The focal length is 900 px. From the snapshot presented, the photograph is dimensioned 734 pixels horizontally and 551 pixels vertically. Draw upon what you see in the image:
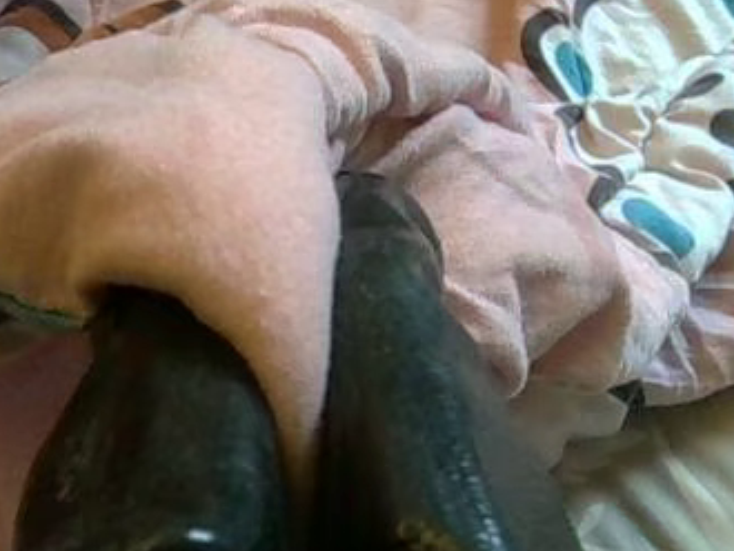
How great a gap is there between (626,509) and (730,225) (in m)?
0.120

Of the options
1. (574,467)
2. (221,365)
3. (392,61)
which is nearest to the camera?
(221,365)

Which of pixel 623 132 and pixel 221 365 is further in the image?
pixel 623 132

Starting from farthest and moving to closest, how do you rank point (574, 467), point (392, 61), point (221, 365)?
point (574, 467) > point (392, 61) > point (221, 365)

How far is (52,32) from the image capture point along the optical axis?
1.528 feet

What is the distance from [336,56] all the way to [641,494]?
0.303 meters

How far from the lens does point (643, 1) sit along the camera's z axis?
0.508m

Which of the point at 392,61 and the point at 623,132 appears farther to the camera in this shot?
the point at 623,132

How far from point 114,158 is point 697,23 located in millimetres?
489

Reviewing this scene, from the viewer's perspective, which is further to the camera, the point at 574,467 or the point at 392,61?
the point at 574,467

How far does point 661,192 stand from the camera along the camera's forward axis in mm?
376

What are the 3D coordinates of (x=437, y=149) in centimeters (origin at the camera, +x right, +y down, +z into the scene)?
(0.9, -1.7, 12.8)

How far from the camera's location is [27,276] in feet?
0.237

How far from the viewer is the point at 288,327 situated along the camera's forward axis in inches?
2.33

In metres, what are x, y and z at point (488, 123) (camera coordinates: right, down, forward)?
(0.018, -0.023, 0.142)

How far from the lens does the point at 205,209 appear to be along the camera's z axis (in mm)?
61

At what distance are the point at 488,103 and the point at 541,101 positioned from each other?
31.9 cm

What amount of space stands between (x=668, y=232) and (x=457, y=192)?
0.251 metres

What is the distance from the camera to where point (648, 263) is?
13.78 inches

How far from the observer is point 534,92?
451 mm

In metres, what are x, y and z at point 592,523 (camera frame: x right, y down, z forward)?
(0.086, 0.096, 0.358)

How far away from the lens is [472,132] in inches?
5.34
